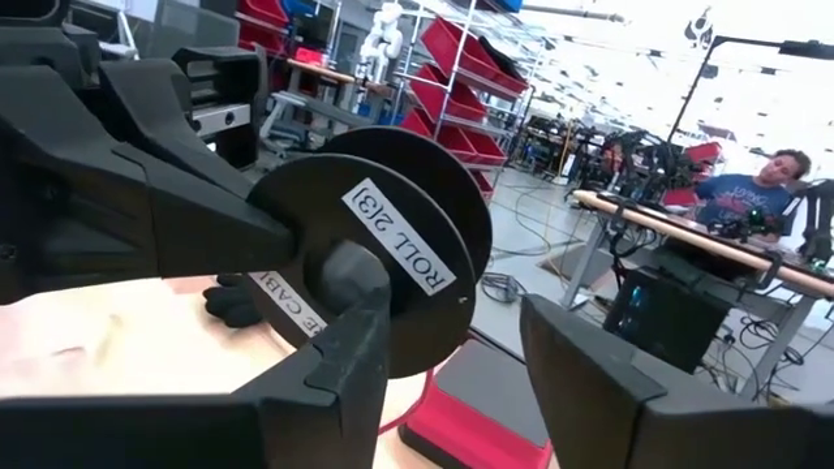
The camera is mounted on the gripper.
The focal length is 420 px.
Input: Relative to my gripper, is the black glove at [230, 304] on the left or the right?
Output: Left, that's it.
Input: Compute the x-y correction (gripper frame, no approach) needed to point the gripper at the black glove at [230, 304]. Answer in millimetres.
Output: It's 192 mm to the left and 146 mm down.
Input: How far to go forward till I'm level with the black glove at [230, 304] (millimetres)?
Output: About 256 mm along the axis.
